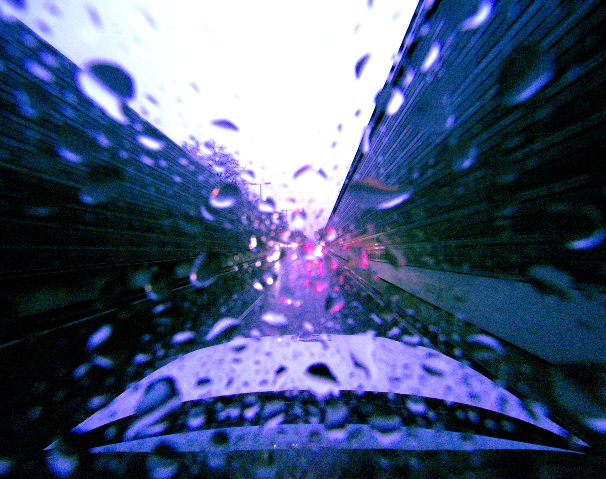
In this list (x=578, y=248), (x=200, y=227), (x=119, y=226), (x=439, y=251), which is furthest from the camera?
(x=200, y=227)

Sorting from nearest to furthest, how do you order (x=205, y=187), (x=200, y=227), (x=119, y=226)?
(x=119, y=226) < (x=200, y=227) < (x=205, y=187)

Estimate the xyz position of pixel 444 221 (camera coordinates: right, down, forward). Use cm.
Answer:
(276, -35, 465)

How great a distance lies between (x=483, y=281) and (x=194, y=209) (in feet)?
38.7

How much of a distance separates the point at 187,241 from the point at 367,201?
8.51 meters

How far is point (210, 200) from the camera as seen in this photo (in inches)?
546

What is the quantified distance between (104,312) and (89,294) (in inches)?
33.0

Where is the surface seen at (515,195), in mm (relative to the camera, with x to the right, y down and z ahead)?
(2655, -542, 2983)

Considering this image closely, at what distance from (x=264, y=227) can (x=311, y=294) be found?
2200cm

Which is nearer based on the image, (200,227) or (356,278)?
(356,278)

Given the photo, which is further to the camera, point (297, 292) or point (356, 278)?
point (356, 278)

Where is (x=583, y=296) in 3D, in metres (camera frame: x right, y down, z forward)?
(2.62, 0.52, 2.20)

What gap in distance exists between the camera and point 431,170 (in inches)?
201

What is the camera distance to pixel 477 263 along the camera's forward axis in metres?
3.72

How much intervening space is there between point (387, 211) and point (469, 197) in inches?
169

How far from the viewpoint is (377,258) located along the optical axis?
32.0ft

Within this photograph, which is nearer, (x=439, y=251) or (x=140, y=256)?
(x=439, y=251)

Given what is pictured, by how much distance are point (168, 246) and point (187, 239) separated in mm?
1372

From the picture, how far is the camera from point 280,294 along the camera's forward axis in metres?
7.36

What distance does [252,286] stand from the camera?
28.8 ft

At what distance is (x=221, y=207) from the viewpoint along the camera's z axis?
15.6 metres

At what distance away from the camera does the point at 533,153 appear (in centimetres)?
273

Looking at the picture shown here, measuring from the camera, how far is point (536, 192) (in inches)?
108
